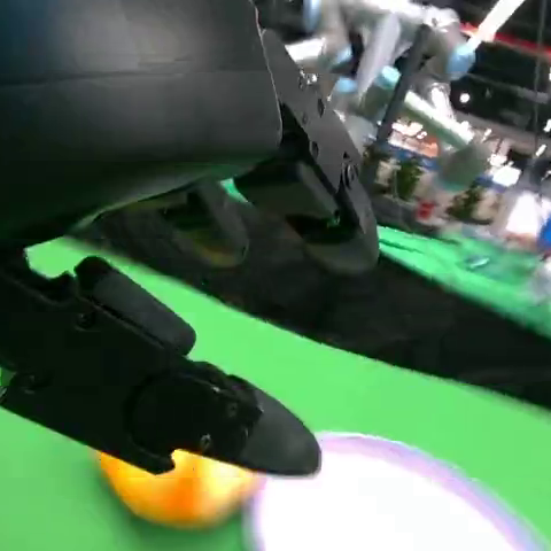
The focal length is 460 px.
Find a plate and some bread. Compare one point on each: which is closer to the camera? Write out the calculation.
Plate: pixel (400, 505), depth ≈ 31.3 cm
Bread: pixel (176, 493), depth ≈ 24.1 cm
Compare the depths: 24.1 < 31.3
Closer: bread
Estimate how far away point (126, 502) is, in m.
0.244
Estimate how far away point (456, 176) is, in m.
1.668
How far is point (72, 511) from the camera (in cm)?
23.9
